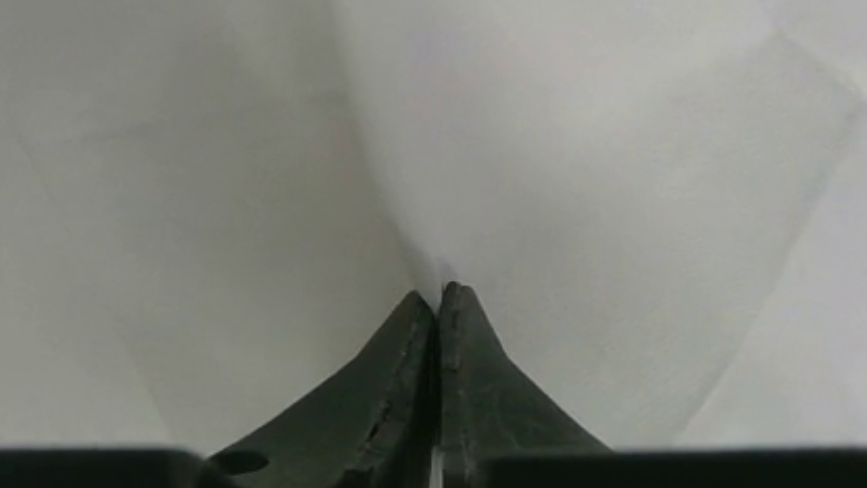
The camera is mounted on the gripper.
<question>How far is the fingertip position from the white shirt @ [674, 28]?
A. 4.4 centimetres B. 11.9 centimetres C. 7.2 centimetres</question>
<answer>C</answer>
